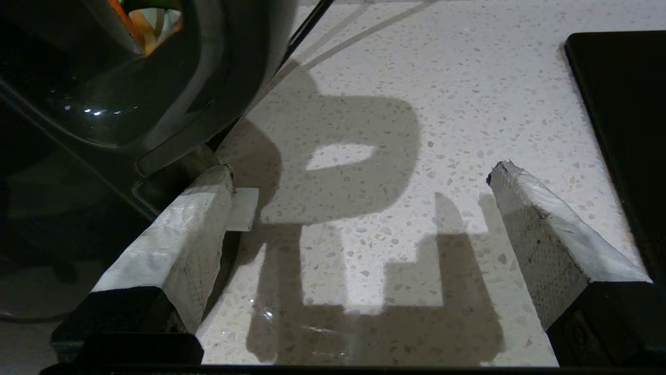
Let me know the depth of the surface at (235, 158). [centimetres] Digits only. 19.9
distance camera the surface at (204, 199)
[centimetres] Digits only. 10.7
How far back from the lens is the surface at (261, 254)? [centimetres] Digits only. 16.3
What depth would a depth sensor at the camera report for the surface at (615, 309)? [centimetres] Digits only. 7.0
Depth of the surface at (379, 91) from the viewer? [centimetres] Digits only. 21.4
